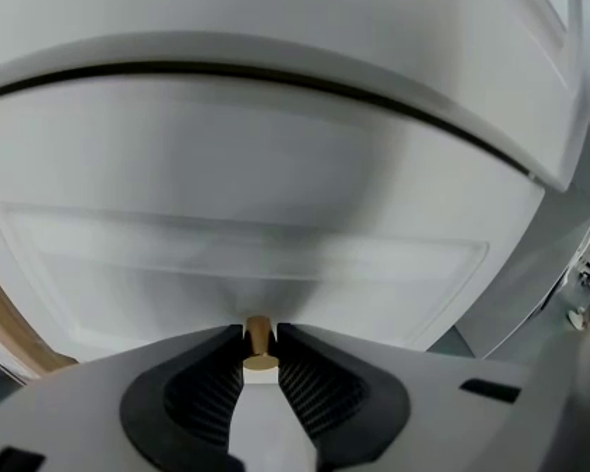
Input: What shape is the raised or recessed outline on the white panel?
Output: Roughly rectangular
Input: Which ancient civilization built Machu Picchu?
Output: The Inca
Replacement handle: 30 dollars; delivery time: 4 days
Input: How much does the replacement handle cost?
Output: The replacement handle costs 30 dollars.
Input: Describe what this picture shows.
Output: A gripper with dark ribbed fingers is closed around a small golden-brown knob on the front of a white panelled drawer or cabinet.
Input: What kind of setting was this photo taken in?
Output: It looks like an indoor space, right up against white furniture or cabinetry.
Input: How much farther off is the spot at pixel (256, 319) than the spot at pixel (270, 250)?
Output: 3.3 centimetres
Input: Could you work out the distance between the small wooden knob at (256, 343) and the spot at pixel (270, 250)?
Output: 6.1 centimetres
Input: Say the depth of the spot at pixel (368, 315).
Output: 12.9 centimetres
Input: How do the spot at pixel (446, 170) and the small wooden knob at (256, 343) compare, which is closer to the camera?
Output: The spot at pixel (446, 170)
